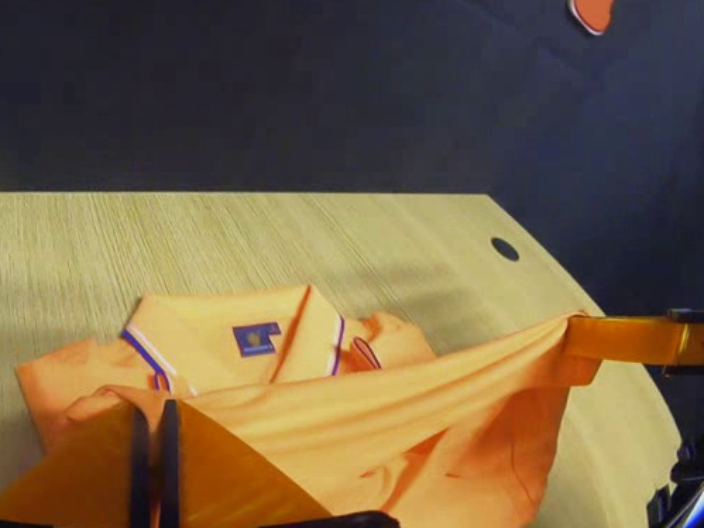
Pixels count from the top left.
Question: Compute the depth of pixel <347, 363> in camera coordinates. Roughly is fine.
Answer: Roughly 14in from the viewpoint.

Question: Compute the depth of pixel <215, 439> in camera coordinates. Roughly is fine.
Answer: Roughly 5in from the viewpoint.

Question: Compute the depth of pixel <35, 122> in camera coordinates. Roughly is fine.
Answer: Roughly 11in from the viewpoint.

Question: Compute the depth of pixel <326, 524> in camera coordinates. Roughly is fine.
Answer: Roughly 3in from the viewpoint.

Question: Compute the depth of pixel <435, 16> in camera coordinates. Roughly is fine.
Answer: Roughly 15in from the viewpoint.

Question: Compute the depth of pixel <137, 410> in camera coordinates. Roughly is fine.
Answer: Roughly 5in from the viewpoint.

